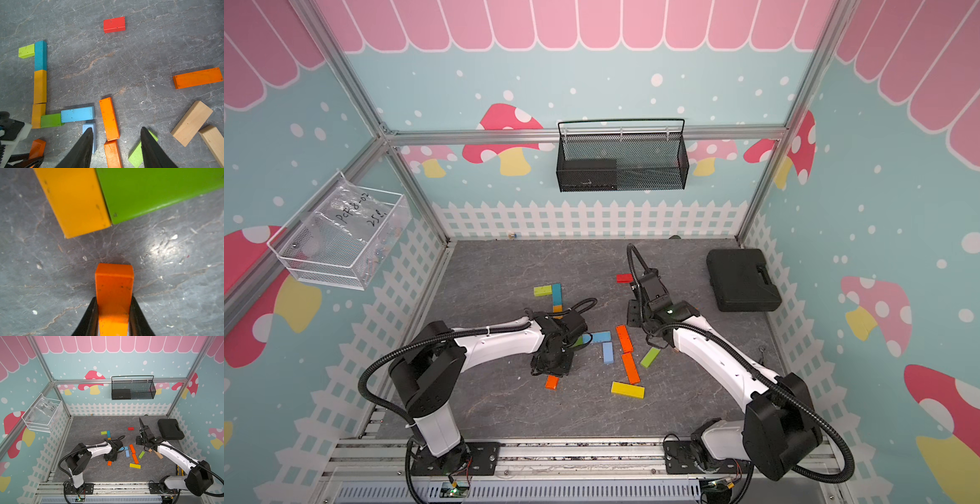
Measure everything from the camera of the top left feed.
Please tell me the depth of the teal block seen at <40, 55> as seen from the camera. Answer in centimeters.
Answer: 29.7 cm.
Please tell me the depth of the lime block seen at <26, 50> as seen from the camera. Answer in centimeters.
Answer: 31.3 cm.
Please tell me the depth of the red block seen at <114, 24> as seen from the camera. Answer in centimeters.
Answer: 25.5 cm.
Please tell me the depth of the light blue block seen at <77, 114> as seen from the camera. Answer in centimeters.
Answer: 24.6 cm.
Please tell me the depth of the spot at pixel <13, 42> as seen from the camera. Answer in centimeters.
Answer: 35.2 cm.
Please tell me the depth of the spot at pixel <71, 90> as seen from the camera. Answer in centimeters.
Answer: 27.5 cm.
